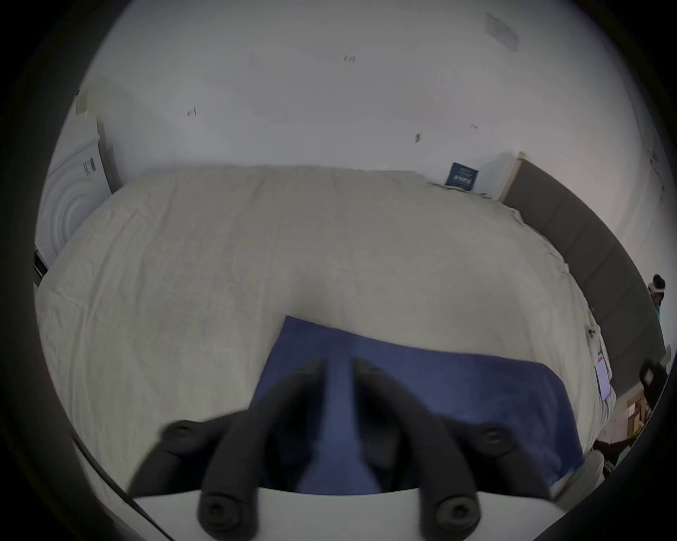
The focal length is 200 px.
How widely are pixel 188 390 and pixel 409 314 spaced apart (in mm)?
315

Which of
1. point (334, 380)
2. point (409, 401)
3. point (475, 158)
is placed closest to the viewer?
point (409, 401)

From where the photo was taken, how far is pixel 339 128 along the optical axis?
0.668 meters

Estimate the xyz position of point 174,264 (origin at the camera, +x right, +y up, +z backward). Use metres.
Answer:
(-0.291, 0.012, -0.277)

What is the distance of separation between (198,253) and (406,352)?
372mm

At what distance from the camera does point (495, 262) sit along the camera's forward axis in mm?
407

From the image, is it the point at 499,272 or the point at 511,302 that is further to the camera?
the point at 499,272

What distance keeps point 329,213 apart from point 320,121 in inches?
19.78

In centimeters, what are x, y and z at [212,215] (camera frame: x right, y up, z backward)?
(-28.9, 12.7, -38.8)

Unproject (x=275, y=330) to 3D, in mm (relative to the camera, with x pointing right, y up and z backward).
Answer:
(-80, -75, -237)

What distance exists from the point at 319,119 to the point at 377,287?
717 millimetres

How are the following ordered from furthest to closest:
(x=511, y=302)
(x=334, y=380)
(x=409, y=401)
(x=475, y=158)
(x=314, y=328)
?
(x=475, y=158), (x=511, y=302), (x=314, y=328), (x=334, y=380), (x=409, y=401)

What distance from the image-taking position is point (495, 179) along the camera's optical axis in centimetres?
81.8

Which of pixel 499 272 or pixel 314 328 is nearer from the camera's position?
pixel 314 328

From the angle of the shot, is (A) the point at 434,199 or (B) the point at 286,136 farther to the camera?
(B) the point at 286,136

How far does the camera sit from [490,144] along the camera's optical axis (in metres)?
0.680

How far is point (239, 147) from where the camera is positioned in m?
0.671

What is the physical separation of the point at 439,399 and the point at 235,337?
26.8cm

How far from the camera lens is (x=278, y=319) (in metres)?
0.248

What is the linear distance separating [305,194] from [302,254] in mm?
243

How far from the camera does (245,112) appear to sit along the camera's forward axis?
22.42 inches

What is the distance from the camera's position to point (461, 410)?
0.613ft

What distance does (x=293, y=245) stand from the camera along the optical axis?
13.70 inches
